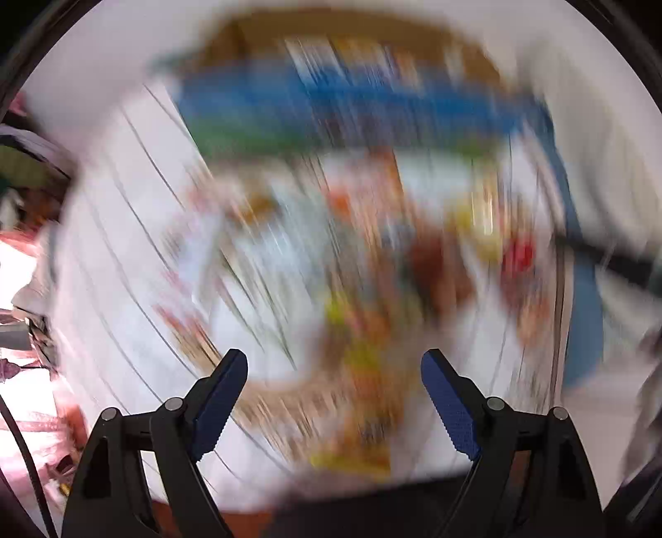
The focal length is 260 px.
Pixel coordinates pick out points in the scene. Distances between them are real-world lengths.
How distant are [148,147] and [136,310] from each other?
20.7 centimetres

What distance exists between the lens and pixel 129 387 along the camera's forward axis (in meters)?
0.196

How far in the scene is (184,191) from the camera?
231 mm

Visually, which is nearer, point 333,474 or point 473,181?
point 333,474

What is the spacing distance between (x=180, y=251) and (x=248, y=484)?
26.3 centimetres

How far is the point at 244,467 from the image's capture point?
20.5cm

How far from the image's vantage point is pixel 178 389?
0.686 ft

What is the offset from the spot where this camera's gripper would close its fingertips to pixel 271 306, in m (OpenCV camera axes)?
(-0.057, -0.011, 0.098)

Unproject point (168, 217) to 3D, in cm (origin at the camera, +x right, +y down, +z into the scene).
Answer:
(-17.9, -6.8, 22.7)

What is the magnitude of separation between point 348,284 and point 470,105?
0.193 meters

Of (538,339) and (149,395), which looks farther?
(538,339)

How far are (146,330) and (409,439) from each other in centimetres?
29.7

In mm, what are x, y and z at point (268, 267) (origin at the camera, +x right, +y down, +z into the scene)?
(-61, -13, 231)

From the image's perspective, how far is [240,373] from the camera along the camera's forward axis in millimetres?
97

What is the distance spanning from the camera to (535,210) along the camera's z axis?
0.252 metres

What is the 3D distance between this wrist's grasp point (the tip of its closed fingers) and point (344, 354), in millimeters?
103

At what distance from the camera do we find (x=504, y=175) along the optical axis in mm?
255

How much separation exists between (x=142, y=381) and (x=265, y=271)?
0.187 meters

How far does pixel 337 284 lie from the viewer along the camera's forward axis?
0.234m

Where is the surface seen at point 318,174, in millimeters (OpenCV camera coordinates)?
(-15, -107, 241)

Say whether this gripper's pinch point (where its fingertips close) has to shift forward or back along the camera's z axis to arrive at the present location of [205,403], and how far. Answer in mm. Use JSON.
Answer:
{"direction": "back", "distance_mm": 64}

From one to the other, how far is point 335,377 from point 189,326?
149 millimetres

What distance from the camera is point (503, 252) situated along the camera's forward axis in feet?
0.801

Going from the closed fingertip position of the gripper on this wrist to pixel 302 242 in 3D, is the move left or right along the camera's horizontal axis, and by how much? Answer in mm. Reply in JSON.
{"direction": "left", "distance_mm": 29}
